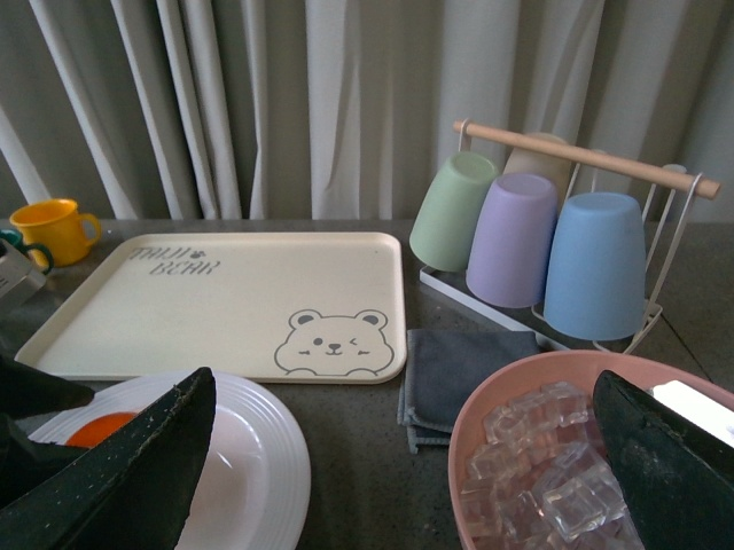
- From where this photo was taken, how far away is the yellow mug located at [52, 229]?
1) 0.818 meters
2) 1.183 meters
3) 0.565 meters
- 3
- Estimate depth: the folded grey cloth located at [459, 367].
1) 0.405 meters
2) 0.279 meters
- 1
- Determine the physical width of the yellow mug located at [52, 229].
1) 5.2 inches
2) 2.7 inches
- 2
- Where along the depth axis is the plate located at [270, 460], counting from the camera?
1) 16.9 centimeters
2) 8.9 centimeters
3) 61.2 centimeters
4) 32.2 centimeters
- 4
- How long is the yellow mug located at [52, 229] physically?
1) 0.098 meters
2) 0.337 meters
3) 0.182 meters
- 1
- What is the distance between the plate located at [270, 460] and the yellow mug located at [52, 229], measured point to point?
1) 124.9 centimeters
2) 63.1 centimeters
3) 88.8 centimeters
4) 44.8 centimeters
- 4
